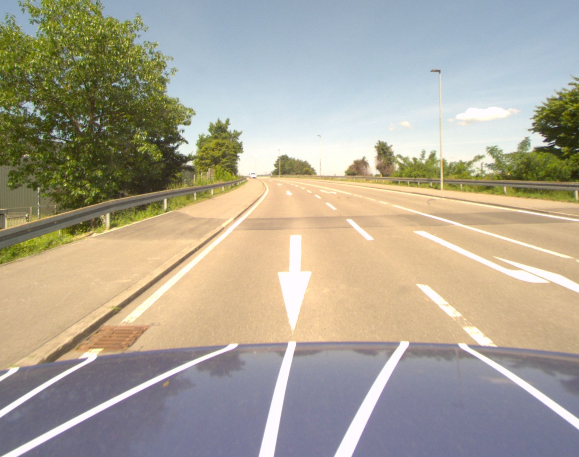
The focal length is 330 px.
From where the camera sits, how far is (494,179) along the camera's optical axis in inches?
709

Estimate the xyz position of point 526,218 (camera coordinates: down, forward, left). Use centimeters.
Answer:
(-36, 1071, -763)

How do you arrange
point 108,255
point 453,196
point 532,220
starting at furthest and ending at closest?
point 453,196 > point 532,220 > point 108,255

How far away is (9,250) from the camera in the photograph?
226 inches

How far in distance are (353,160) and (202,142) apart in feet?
83.2

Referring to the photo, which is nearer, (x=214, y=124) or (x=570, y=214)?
(x=570, y=214)

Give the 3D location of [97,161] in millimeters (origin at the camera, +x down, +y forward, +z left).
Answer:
(-3011, 14726, 8619)

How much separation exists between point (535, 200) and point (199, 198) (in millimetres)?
16178

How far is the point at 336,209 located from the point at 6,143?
13.8m

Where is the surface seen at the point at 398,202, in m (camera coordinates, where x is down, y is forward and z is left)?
(-1.39, 16.88, -5.55)

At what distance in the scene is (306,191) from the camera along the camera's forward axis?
2759cm

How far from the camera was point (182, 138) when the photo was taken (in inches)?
847

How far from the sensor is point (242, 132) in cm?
5440

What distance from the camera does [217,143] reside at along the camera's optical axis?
4662cm

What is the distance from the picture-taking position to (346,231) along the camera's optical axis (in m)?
9.21

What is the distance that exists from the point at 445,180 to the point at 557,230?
57.0 ft

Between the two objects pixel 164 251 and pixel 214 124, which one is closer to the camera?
pixel 164 251

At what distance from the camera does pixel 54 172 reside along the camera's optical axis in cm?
1443

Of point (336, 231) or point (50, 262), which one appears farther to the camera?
point (336, 231)

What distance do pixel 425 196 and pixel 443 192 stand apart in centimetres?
328

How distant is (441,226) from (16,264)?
999 centimetres

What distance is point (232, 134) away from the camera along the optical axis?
52.9 metres

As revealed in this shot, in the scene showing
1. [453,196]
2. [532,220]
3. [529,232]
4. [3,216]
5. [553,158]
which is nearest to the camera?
[529,232]
